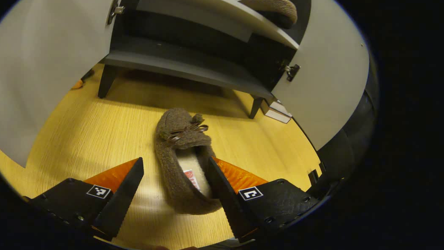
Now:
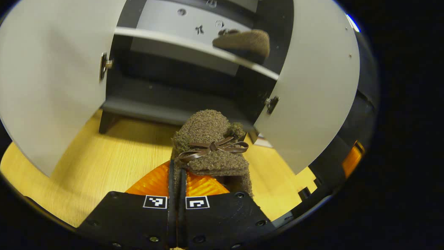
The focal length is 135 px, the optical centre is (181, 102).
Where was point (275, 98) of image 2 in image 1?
[296, 66]
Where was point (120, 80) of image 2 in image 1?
[124, 37]
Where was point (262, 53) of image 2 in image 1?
[292, 18]
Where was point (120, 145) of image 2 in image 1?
[124, 109]
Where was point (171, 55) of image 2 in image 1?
[182, 15]
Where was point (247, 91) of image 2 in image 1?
[262, 59]
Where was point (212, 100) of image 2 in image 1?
[226, 64]
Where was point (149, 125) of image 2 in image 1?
[156, 88]
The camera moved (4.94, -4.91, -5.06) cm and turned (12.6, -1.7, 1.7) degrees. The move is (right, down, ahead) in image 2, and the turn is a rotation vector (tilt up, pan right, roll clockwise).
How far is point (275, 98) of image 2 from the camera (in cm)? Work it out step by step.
In image 1: (296, 66)
Lens distortion: too large to triangulate
Estimated depth ≈ 33.3 cm
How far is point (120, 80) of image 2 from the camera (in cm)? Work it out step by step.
In image 1: (124, 37)
Lens distortion: too large to triangulate
Estimated depth ≈ 44.9 cm
